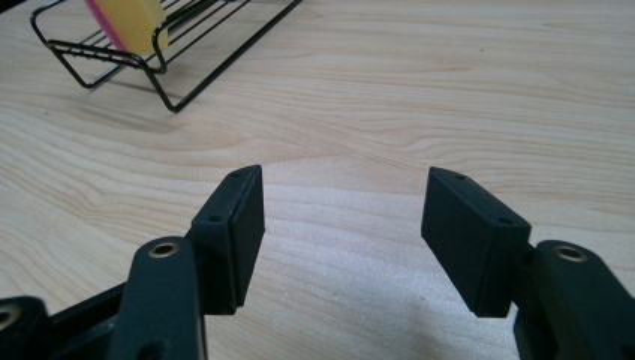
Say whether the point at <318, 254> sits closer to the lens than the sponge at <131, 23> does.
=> yes
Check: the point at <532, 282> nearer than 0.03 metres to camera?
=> no
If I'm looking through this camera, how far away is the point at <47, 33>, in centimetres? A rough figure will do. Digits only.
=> 39
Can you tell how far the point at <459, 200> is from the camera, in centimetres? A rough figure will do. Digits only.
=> 8
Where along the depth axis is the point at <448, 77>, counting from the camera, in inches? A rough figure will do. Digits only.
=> 8
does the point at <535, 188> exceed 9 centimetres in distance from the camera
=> yes
